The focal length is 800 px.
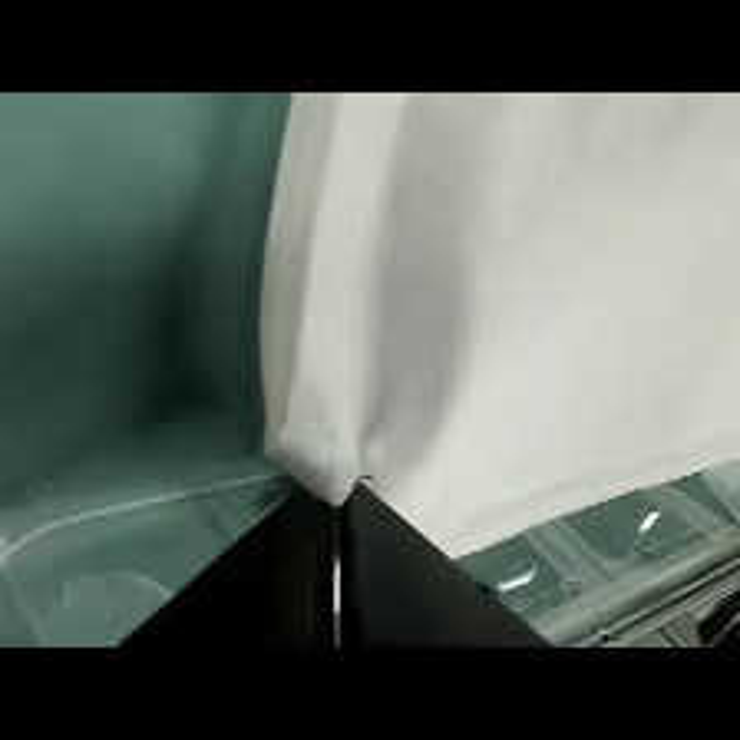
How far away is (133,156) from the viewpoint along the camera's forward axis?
10.7 cm

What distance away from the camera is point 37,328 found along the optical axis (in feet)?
0.38

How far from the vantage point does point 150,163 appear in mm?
109

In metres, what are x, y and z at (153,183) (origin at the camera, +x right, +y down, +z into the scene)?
(-0.027, -0.028, 0.111)

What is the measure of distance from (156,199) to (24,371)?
0.03m

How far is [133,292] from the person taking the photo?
0.12 meters

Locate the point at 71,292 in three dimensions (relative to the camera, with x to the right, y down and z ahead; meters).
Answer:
(-0.040, -0.013, 0.115)

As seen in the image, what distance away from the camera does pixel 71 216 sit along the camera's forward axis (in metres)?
0.11

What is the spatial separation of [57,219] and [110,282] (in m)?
0.01

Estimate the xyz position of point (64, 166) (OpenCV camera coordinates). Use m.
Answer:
(-0.036, -0.028, 0.102)

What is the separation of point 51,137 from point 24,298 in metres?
0.02

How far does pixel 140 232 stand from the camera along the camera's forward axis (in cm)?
11.5

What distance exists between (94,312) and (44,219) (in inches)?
0.69

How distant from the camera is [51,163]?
0.10 meters

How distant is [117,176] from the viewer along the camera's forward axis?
0.11m

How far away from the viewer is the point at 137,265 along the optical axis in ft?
0.39
